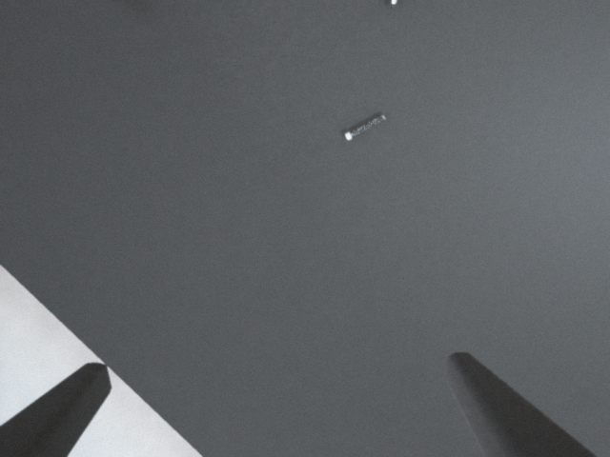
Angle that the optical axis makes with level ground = 56 degrees
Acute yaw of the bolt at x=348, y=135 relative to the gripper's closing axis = 30 degrees
